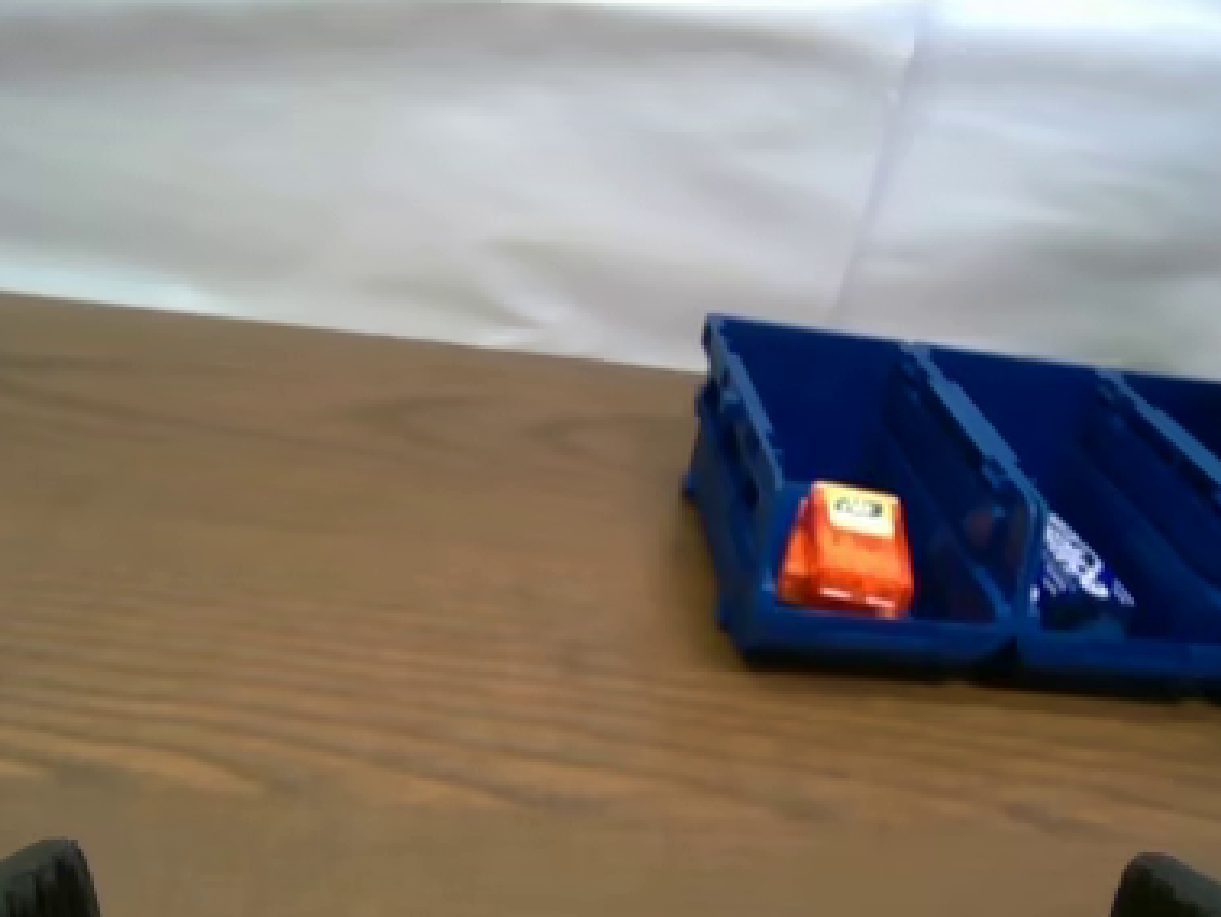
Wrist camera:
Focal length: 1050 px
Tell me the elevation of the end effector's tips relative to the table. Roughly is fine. The tips are 17cm up.
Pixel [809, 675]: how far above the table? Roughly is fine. It's 0cm up.
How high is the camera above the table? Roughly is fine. It's 25cm up.
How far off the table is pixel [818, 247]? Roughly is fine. Its height is 9cm.
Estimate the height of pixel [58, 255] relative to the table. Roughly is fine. Its height is 3cm.
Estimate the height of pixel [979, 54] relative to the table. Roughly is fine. Its height is 20cm.
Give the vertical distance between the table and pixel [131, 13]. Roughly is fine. Its height is 16cm.
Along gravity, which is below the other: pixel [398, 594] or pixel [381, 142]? Pixel [398, 594] is lower.
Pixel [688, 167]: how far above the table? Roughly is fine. Its height is 12cm.
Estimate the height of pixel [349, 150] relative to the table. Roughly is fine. It's 11cm up.
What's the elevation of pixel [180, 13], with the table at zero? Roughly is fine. It's 16cm up.
